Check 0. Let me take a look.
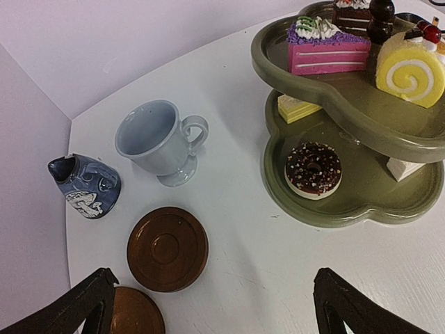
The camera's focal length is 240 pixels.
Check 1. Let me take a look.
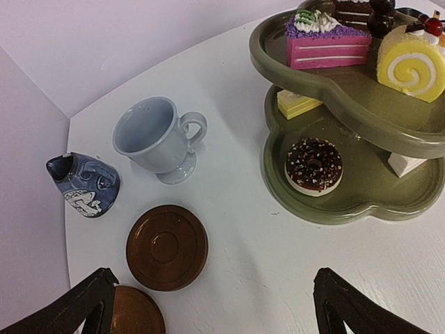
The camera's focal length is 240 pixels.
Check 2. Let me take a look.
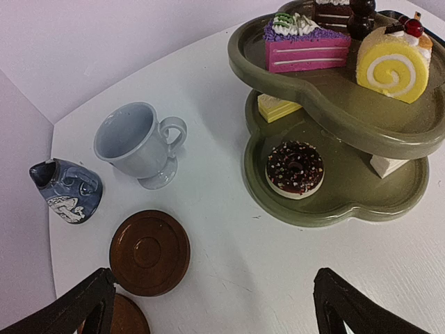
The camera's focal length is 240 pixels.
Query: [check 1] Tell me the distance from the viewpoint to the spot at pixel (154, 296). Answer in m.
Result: 0.249
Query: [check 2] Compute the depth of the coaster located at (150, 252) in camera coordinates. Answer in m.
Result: 0.267
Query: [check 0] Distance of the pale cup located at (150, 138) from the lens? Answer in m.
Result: 0.319
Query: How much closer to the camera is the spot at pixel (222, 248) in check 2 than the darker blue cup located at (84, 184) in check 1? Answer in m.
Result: 0.039
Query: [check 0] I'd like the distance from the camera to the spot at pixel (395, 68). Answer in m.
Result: 0.130
